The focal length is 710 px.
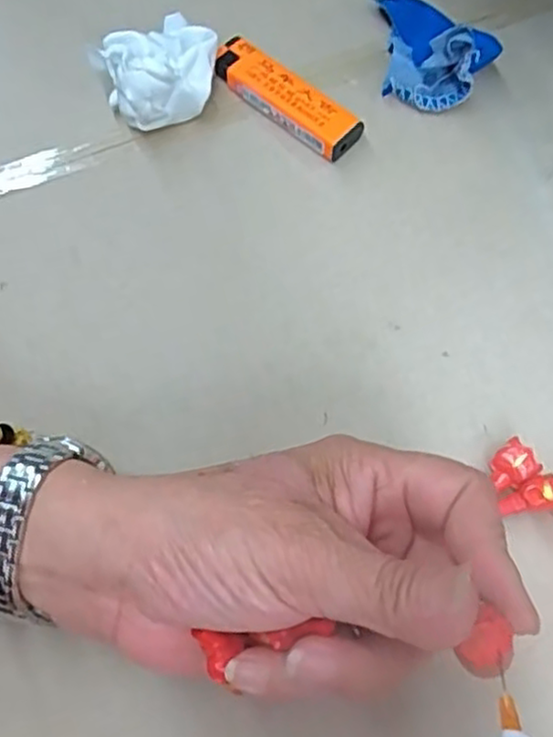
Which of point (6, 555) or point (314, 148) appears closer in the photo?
point (6, 555)

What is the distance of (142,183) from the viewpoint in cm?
32.9

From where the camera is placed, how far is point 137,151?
1.100ft

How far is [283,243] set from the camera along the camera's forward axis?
12.56 inches

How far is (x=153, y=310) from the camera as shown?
1.015ft

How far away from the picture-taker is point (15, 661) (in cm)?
26.7

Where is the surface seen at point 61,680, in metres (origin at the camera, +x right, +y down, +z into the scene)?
(-0.080, 0.116, 0.265)

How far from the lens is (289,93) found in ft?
1.095

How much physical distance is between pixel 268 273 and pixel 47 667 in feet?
0.590

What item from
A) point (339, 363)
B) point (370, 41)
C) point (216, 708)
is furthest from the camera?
point (370, 41)

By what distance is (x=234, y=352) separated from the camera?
11.90 inches

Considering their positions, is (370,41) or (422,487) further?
(370,41)

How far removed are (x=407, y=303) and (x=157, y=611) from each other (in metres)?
0.174

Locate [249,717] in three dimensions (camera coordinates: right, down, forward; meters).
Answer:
(-0.010, 0.130, 0.264)

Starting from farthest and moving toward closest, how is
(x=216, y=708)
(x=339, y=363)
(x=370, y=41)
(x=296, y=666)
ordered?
(x=370, y=41) > (x=339, y=363) > (x=216, y=708) > (x=296, y=666)

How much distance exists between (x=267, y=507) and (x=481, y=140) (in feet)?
0.756

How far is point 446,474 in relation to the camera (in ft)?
0.708

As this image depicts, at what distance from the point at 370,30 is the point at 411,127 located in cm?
6.5

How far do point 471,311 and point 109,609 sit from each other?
19.7cm

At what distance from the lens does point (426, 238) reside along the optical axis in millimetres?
325

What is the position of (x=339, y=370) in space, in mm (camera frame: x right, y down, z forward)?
(27, 1, 300)

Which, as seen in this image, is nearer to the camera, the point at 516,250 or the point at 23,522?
the point at 23,522

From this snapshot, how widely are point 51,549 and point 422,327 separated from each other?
0.178m
